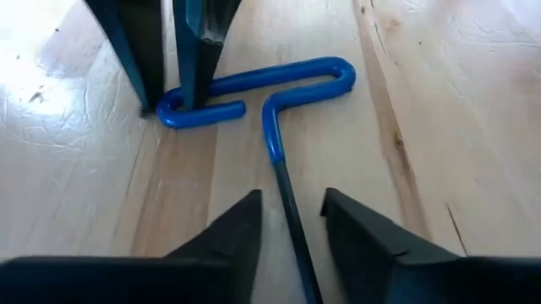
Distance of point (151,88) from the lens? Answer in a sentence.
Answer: In camera coordinates, point (151,88) has a depth of 14.1 cm.
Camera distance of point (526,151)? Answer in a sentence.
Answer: The distance between the camera and point (526,151) comes out to 11.2 cm.
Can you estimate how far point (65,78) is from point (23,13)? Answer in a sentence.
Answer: The distance from point (23,13) to point (65,78) is 9.5 cm.
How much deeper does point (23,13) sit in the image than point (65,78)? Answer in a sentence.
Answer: The distance from the camera to point (23,13) minus the distance to point (65,78) comes out to 4.1 cm.
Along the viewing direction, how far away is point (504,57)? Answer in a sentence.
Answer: Point (504,57) is at a depth of 14.1 cm.
